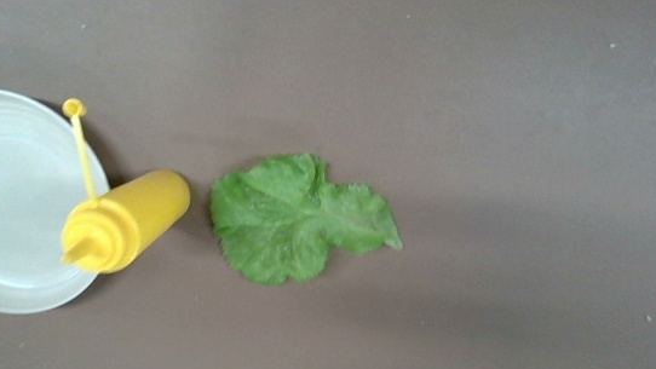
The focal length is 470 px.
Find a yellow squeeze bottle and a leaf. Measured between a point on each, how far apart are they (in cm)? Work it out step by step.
Yellow squeeze bottle: pixel (109, 228), depth ≈ 27.4 cm
Leaf: pixel (278, 218), depth ≈ 40.8 cm
Difference across the image ≈ 9.9 cm
Depth difference = 40.8 - 27.4 = 13.4 cm
Distance = √(difference across the image² + depth difference²) = √(9.9² + 13.4²) = 16.7 cm
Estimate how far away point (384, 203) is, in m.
0.408
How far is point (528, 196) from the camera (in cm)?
40.9
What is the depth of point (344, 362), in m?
0.457
